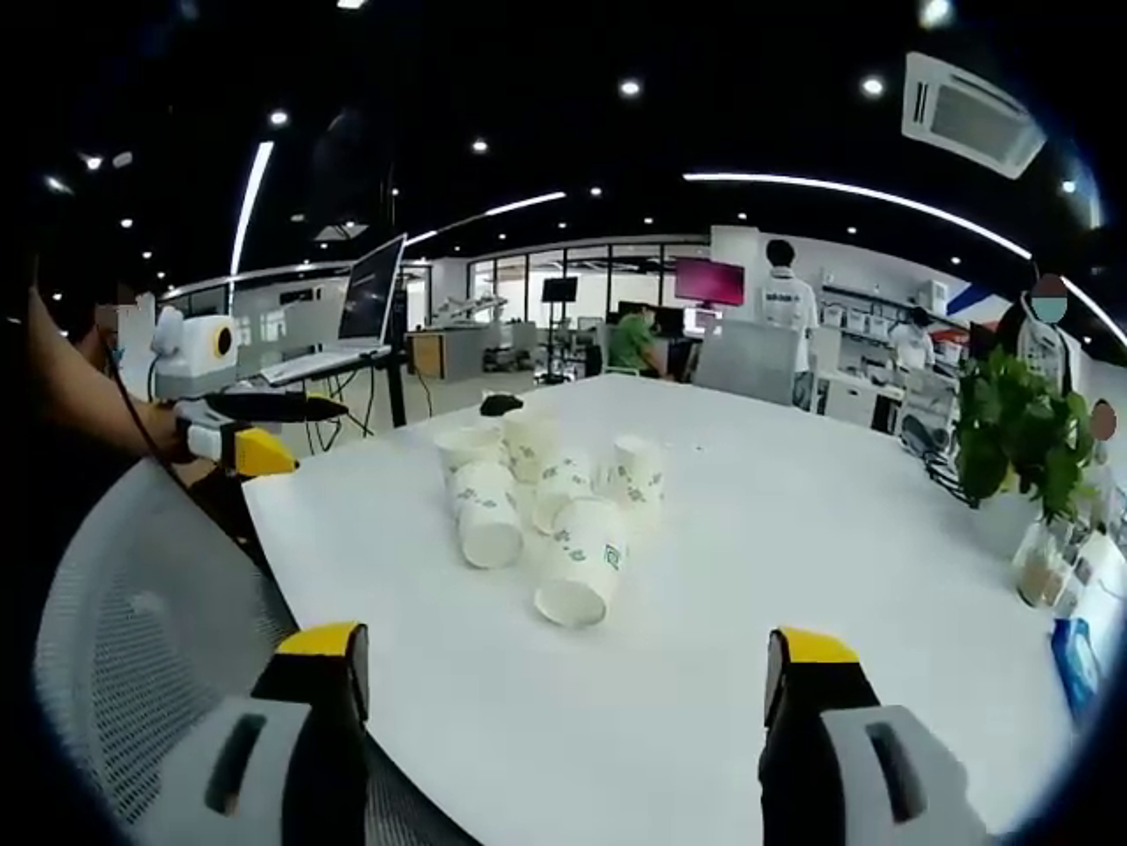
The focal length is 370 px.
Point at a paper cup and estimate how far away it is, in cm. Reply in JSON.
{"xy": [585, 554], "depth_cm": 25.2}
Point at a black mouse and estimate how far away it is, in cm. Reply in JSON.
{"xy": [490, 409], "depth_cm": 78.2}
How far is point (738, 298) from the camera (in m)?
2.738
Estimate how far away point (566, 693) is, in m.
0.200
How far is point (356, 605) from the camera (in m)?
0.256
